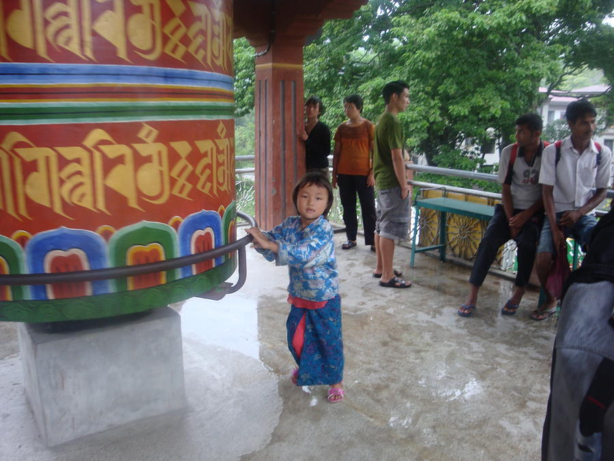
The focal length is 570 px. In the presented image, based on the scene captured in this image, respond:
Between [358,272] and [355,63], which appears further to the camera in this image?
[355,63]

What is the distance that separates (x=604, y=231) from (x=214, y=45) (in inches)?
62.7

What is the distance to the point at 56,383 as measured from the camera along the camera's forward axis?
2518 mm

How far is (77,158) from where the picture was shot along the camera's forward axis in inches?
75.6

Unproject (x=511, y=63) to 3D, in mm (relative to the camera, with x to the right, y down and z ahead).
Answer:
(4647, -3801, 12875)

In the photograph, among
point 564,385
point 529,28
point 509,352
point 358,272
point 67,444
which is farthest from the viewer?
point 529,28

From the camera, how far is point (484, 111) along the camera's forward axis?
520 inches

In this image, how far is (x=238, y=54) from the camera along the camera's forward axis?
15.0 metres

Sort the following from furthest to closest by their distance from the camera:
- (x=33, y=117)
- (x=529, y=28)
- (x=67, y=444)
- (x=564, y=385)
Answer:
(x=529, y=28), (x=67, y=444), (x=33, y=117), (x=564, y=385)

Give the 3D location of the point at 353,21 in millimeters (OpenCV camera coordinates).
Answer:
(1191, -5401, 14648)

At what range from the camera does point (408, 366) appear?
11.4 feet

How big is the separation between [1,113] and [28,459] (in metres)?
1.54

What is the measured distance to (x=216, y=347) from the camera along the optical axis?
3668 mm

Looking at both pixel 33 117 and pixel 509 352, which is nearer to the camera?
pixel 33 117

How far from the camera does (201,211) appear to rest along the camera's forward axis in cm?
227

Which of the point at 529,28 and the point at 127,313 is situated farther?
the point at 529,28

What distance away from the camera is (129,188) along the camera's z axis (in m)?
2.03

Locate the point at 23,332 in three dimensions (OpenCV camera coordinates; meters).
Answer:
(-1.36, 0.49, 2.71)

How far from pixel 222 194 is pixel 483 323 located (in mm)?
2585

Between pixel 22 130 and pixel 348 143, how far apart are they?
4.39 metres

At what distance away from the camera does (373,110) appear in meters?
13.4

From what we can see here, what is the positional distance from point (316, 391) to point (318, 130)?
3.93m

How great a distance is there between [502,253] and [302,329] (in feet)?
10.1
